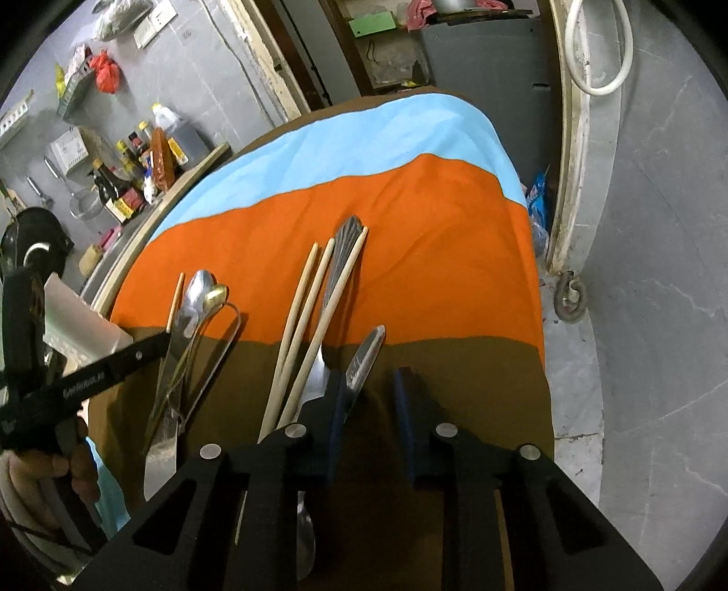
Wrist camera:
Q1. how far apart the spot at (x=406, y=529) and the spot at (x=369, y=174)
I need it in centimetres. Round it.
A1. 24 cm

Q2. how far past the spot at (x=311, y=138) is the spot at (x=287, y=110), depth-wise
I need it in centimetres. Round it.
A2. 27 cm

Q3. Which has the larger depth value, the spot at (x=242, y=99) or the spot at (x=369, y=174)?
A3. the spot at (x=242, y=99)

Q4. How far does the camera sit from the spot at (x=406, y=529) (centimetres)? Round it.
A4. 8 cm

Q5. Would the spot at (x=166, y=433) be farther from the viewpoint than the spot at (x=411, y=158)? Yes or no?
A5. no

Q6. How far is the spot at (x=287, y=110) to the spot at (x=166, y=433) (centimetres)? Round it.
A6. 73 cm

